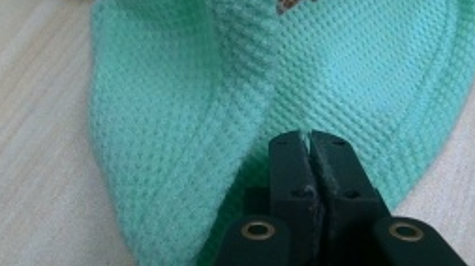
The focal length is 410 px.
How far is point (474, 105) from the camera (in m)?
0.129
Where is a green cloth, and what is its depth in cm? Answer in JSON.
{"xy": [291, 36], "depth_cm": 10.7}
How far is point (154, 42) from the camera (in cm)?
9.6
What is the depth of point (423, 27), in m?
0.120
